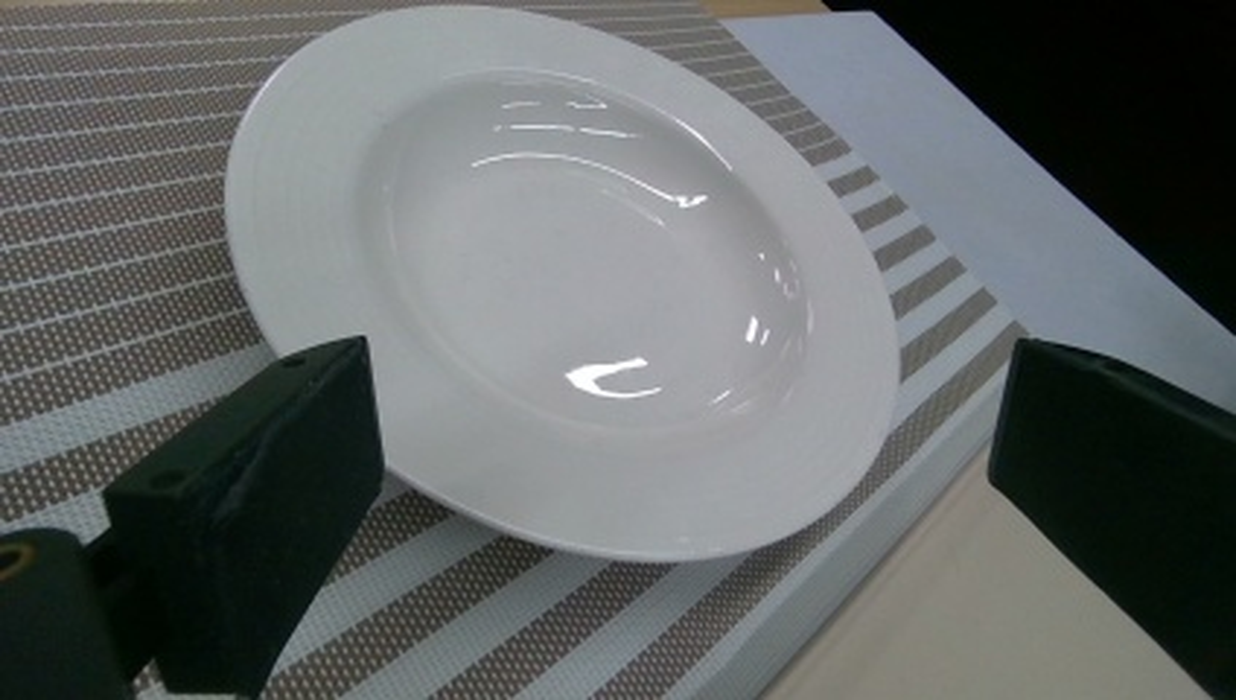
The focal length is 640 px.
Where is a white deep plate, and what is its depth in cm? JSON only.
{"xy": [520, 208], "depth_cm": 22.9}
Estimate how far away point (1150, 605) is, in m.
0.073
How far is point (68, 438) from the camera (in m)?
0.144
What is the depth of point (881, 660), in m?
0.187
